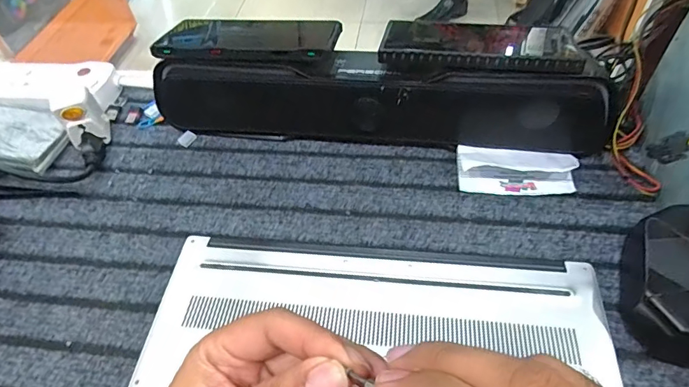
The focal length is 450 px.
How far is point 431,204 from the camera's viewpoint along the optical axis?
1.321 feet

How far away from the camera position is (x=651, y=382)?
0.976 ft

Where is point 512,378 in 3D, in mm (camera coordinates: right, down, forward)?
(47, 52, 127)

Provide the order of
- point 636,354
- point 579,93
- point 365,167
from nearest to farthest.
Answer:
point 636,354 → point 579,93 → point 365,167

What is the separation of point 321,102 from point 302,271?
0.156 m

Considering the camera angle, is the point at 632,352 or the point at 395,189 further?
the point at 395,189

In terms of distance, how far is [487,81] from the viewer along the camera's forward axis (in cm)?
38.3

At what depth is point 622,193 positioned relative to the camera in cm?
39.5

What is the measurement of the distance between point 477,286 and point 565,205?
0.417 feet

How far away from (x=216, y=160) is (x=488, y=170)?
0.878 feet

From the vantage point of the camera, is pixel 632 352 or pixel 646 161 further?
pixel 646 161

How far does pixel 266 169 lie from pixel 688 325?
350 mm

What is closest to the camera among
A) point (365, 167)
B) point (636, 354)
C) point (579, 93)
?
point (636, 354)

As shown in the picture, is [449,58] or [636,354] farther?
[449,58]

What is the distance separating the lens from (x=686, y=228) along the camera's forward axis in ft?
1.038

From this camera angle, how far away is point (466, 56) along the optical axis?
0.374m

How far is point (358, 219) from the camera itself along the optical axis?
0.397 metres

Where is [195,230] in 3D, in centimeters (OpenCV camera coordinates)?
(-13.3, 3.3, 40.3)

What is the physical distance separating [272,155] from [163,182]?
10.9cm

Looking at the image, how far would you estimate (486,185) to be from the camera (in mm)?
411

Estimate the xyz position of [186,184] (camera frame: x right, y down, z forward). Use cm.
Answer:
(-15.4, -0.9, 44.0)

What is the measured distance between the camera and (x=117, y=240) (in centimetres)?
40.0

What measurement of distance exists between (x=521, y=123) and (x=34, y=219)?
462 mm
